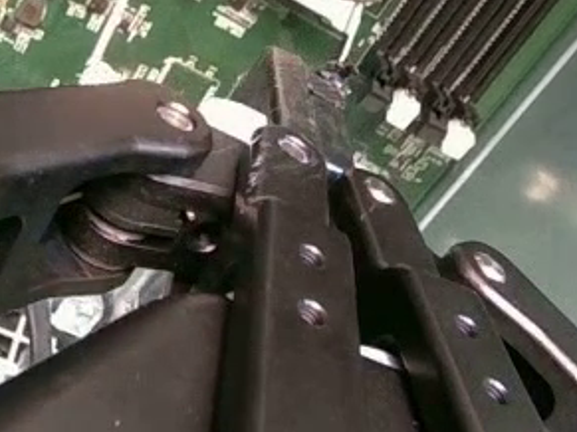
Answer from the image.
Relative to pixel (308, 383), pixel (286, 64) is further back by 8.5 centimetres.
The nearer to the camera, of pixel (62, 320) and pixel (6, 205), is pixel (6, 205).
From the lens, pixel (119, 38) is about 22.7 centimetres away.
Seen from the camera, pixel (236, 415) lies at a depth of 6.9 centimetres.
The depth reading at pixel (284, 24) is 22.8 centimetres.
